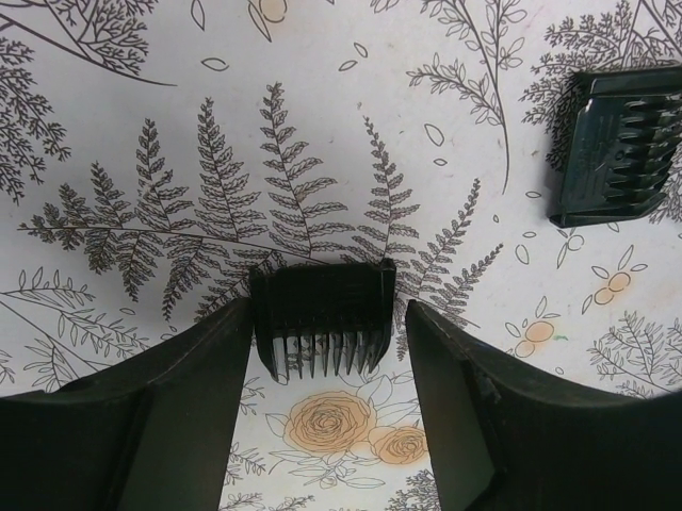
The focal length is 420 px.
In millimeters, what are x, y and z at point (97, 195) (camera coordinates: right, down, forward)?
(-71, -19, 126)

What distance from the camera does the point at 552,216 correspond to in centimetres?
14.8

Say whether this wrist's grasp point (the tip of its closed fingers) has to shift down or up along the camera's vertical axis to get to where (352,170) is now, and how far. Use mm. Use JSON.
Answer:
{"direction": "up", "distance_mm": 46}

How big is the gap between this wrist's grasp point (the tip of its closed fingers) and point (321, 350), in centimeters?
2.1

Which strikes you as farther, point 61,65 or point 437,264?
point 437,264

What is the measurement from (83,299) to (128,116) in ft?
0.215

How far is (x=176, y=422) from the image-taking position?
0.079 meters

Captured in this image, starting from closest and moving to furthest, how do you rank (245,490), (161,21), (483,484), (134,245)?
(483,484), (161,21), (134,245), (245,490)

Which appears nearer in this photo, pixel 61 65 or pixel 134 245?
pixel 61 65

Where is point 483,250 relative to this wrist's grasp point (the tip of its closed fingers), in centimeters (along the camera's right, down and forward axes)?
(5.6, -2.1, 0.3)

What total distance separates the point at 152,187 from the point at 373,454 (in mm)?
154

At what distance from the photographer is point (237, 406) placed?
0.426 feet

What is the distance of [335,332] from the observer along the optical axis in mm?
151

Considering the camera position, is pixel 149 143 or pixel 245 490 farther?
pixel 245 490

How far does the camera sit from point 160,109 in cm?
11.7

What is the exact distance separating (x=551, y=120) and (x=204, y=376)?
12.8 centimetres

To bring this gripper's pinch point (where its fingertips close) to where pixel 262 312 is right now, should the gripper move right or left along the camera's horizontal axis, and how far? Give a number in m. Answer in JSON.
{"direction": "left", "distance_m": 0.023}

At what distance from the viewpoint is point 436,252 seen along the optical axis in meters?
0.150

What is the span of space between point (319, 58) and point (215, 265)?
73 mm

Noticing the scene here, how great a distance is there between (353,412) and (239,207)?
0.345 feet

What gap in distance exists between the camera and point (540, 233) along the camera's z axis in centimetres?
15.2

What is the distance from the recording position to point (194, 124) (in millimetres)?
120

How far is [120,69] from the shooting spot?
111 millimetres

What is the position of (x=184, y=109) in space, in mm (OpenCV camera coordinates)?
(-42, -43, 118)

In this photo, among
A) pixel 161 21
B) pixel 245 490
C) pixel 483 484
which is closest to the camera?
pixel 483 484

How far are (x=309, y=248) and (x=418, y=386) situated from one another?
0.188 feet

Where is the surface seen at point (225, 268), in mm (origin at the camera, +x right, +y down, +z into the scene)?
(-37, 3, 143)
